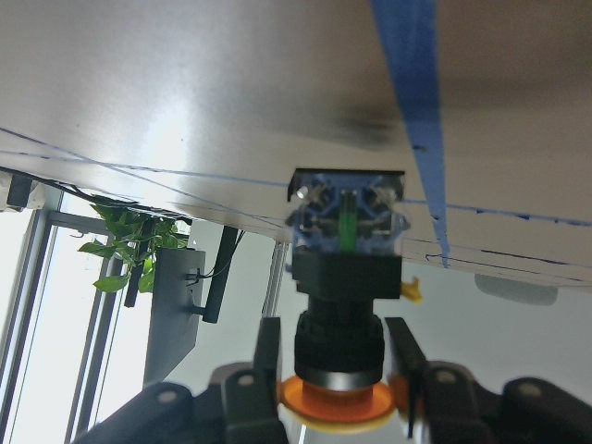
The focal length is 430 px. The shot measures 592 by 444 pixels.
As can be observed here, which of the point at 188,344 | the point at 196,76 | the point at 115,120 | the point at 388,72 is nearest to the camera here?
the point at 388,72

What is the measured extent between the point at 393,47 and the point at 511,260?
476 millimetres

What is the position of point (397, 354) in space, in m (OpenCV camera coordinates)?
(0.027, 0.038, 0.122)

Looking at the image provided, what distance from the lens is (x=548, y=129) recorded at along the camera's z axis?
102mm

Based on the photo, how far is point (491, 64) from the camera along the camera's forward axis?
0.08m

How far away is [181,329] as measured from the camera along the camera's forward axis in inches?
43.19

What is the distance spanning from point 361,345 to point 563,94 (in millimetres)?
83

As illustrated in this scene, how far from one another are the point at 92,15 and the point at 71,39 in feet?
0.06

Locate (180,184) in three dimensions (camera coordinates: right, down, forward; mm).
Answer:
(-99, -29, 349)

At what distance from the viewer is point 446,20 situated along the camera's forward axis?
0.07m

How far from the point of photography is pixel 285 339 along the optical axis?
198.1cm

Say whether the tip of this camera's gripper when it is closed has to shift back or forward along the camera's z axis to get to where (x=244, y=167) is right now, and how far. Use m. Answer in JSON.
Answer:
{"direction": "forward", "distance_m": 0.066}

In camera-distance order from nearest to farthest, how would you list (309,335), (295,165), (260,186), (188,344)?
(309,335) → (295,165) → (260,186) → (188,344)

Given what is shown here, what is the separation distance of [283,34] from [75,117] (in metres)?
0.13

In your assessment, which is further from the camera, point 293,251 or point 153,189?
point 153,189

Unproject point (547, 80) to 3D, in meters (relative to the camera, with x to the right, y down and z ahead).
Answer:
(0.045, -0.026, 0.080)

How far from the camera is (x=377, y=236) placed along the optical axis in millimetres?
125

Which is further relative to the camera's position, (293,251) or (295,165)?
(295,165)

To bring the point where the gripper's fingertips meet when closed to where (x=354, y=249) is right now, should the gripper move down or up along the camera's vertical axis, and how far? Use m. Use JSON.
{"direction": "up", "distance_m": 0.030}

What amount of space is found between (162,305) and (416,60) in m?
0.93

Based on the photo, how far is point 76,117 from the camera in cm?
17.7

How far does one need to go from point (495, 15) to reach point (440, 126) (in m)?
0.05

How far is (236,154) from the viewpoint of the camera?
196 millimetres

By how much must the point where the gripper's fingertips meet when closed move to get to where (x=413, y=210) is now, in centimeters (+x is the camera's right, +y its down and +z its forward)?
(5.7, -4.5, 10.7)

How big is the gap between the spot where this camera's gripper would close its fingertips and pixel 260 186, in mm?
141

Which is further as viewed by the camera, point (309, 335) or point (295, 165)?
point (295, 165)

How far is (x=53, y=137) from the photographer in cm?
23.7
